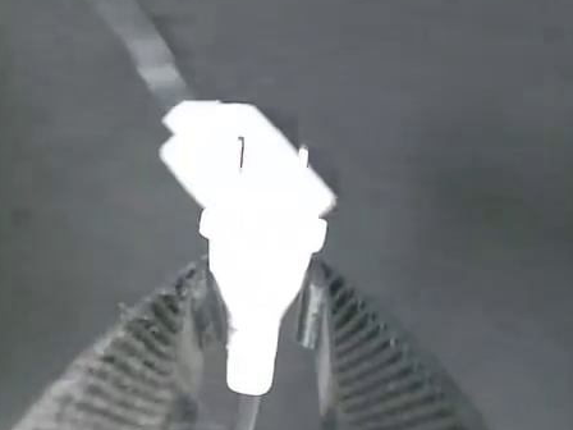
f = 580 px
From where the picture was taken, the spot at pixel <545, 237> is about 227 millimetres away.
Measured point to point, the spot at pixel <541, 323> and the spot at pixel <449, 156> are 76 millimetres apart.
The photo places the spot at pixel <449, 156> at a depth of 221 millimetres.
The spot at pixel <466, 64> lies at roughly 216 millimetres from the camera.
